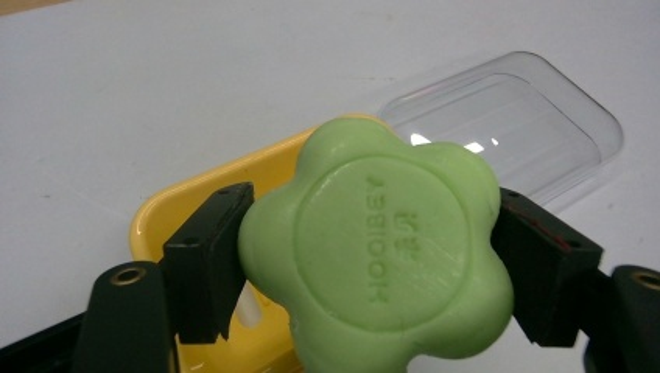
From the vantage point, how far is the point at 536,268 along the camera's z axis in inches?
3.01

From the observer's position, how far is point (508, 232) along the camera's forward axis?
0.280 feet

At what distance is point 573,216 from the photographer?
0.955ft

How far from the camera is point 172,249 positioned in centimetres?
6.8

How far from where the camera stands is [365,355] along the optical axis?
6.5 cm

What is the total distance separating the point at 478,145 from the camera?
334 mm

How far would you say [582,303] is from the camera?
0.071 metres

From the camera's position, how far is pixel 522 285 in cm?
8.1

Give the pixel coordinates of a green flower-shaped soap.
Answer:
(382, 257)
